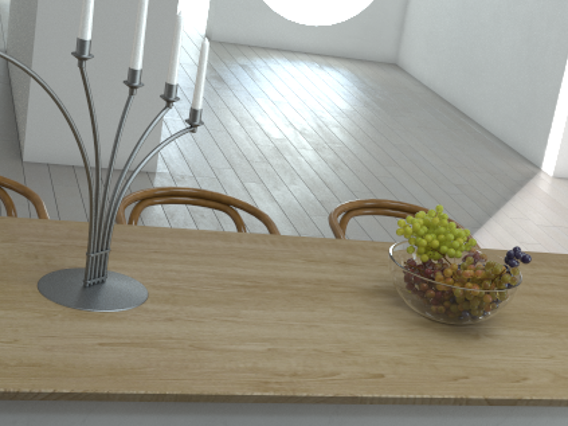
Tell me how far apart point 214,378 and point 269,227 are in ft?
4.45

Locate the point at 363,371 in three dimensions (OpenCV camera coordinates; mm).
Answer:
(185, 369, 2764)

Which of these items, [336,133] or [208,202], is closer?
[208,202]

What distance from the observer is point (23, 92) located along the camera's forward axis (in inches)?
268

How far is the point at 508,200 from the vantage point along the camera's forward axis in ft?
23.9

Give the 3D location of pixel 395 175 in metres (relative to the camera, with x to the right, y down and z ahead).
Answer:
(0.70, -0.24, 7.43)

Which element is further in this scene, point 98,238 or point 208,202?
point 208,202

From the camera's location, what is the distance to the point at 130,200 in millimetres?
3944

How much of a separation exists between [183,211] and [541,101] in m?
3.26

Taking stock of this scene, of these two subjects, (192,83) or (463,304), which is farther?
(192,83)

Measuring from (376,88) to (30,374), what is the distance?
7.61 metres

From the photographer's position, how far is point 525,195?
748 centimetres

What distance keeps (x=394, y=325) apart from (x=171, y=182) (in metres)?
3.64

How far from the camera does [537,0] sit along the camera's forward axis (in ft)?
27.7

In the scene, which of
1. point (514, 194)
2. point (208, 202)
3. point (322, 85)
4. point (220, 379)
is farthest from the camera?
point (322, 85)

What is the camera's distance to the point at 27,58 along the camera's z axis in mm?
6678

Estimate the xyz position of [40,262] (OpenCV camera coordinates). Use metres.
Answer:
(-0.61, 0.13, 3.09)

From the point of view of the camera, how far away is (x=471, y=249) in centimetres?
323

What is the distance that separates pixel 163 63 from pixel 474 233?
1928 mm

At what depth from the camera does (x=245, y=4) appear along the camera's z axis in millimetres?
10581

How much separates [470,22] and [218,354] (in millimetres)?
7243

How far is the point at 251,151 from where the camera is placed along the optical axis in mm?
7414

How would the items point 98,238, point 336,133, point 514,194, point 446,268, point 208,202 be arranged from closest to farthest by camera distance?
1. point 98,238
2. point 446,268
3. point 208,202
4. point 514,194
5. point 336,133
